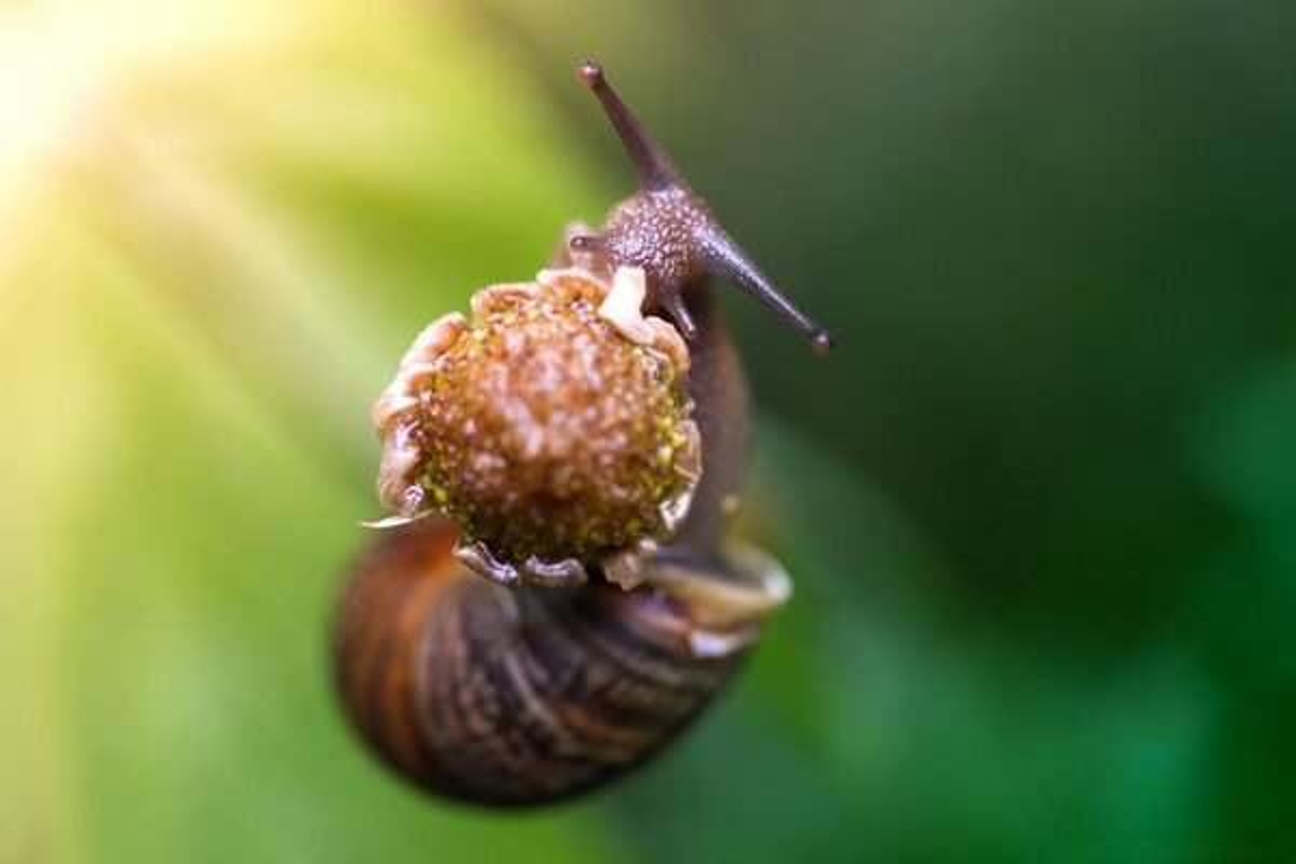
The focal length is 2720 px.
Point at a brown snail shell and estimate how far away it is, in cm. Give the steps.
Pixel: (534, 664)
Endpoints: (340, 677), (754, 638)
Apparent span = √((754 - 340)² + (677 - 638)²) = 416 px
True span ≈ 2.6 cm
Depth = focal length · true span / apparent span = 2720 · 2.6 / 416 = 17.0 cm
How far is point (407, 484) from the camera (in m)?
0.14
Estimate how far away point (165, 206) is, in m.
0.21
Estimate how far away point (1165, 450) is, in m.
0.22
